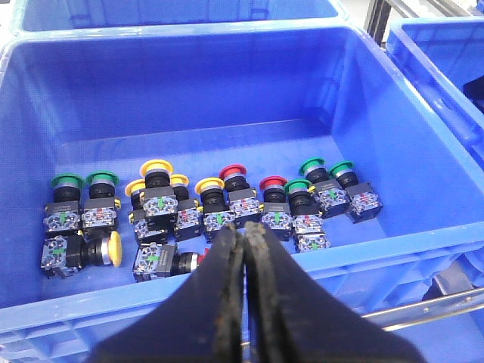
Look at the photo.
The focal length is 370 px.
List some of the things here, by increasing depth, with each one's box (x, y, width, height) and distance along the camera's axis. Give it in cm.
1. black motor with yellow cap: [140, 159, 38, 72], 40.8 cm
2. black motor with yellow cap: [125, 178, 44, 66], 41.2 cm
3. black motor with green cap: [44, 173, 40, 64], 41.3 cm
4. black motor with green cap: [82, 170, 38, 67], 41.9 cm
5. black motor with green cap: [284, 178, 46, 74], 42.6 cm
6. black motor with yellow cap: [171, 174, 32, 68], 42.7 cm
7. black motor with yellow cap: [194, 177, 41, 66], 43.8 cm
8. black motor with green cap: [329, 160, 54, 63], 45.7 cm
9. black motor with green cap: [299, 157, 50, 62], 45.9 cm
10. blue plastic bin: [0, 22, 484, 340], 51.8 cm
11. blue plastic bin: [387, 17, 97, 269], 56.1 cm

